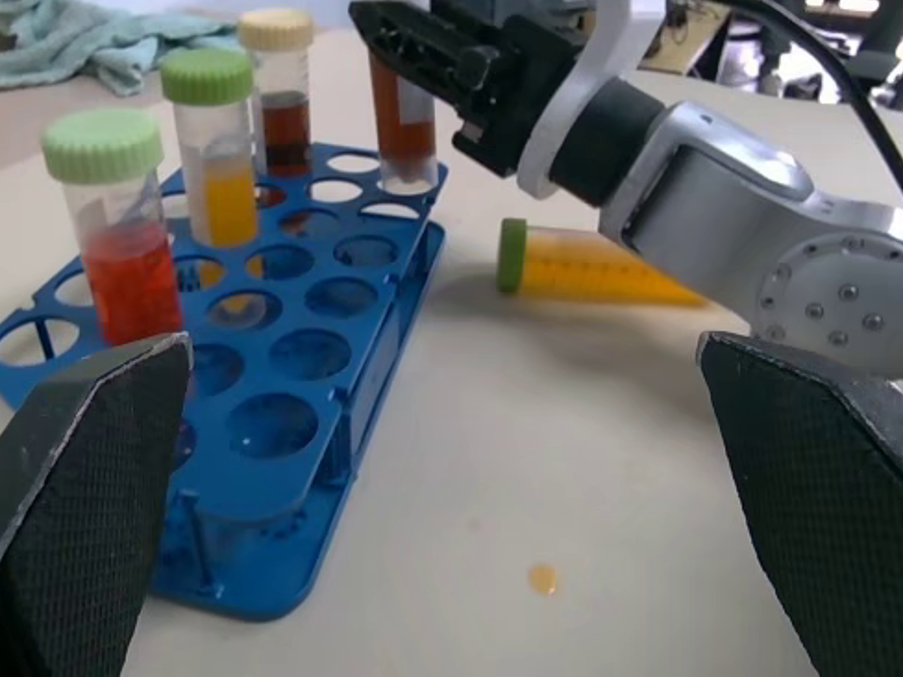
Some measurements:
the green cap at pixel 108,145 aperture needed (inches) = 1.3
